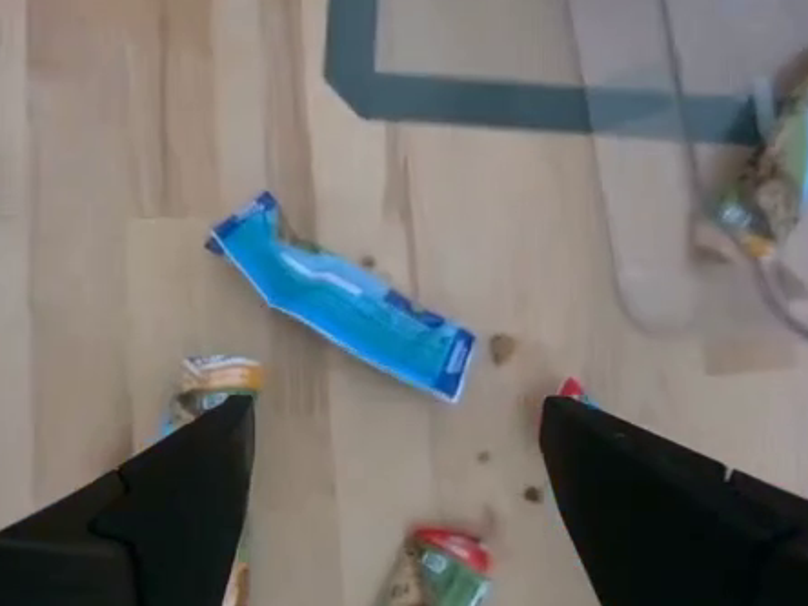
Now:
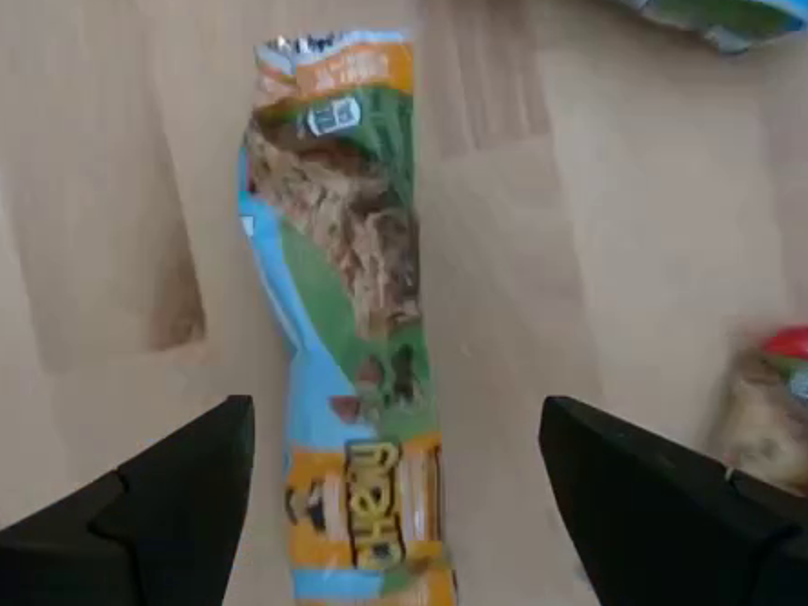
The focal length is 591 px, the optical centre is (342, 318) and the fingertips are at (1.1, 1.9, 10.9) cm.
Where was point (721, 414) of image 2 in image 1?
[393, 568]
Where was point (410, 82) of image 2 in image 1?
[258, 383]
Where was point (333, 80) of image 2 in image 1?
[219, 381]
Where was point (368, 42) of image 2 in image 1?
[241, 364]
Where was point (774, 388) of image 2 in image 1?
[415, 558]
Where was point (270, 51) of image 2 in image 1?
[190, 363]
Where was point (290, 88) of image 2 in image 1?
[197, 382]
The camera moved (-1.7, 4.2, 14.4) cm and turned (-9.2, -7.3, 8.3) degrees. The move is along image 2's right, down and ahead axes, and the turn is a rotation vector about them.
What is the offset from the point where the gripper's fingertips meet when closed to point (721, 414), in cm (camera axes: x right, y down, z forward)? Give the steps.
In image 1: (393, 568)
Lens distortion: small
With the camera's turn undone = (393, 568) rotated by (9.2, 7.3, -8.3) degrees = (493, 452)
Disparity in x = 493 - 721 = -228 px
Pixels from centre = 493 - 342 = 151 px
Depth = (focal length * move right - pixels from centre * move ahead) / disparity = (591 * (-1.7) - 151 * 14.4) / (-228) = (-1004.7 - 2174.4) / (-228) = -3179.1 / (-228) = 13.9 cm
Right of the camera = (x - centre x) * depth / focal length = (721 - 342) * 13.9 / 591 = 8.9 cm
Down from the camera = (y - centre y) * depth / focal length = (414 - 318) * 13.9 / 591 = 2.3 cm
Offset = (right, down, depth) - fingertips = (8.9, 2.3, 13.9) - (1.1, 1.9, 10.9) = (7.8, 0.4, 3.0) cm
Between the fingers? no
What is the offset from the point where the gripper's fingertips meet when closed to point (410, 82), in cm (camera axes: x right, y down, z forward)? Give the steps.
In image 1: (258, 383)
Lens distortion: small
With the camera's turn undone = (258, 383) rotated by (9.2, 7.3, -8.3) degrees = (337, 294)
Disparity in y = 294 - 82 = 212 px
Pixels from centre = 294 - 318 = -24 px
Depth = (focal length * move down - pixels from centre * move ahead) / disparity = (591 * 4.2 - (-24) * 14.4) / 212 = (2482.2 - (-345.6)) / 212 = 2827.8 / 212 = 13.3 cm
Right of the camera = (x - centre x) * depth / focal length = (410 - 342) * 13.3 / 591 = 1.5 cm
Down from the camera = (y - centre y) * depth / focal length = (82 - 318) * 13.3 / 591 = -5.3 cm
Offset = (right, down, depth) - fingertips = (1.5, -5.3, 13.3) - (1.1, 1.9, 10.9) = (0.4, -7.2, 2.4) cm
Between the fingers? no
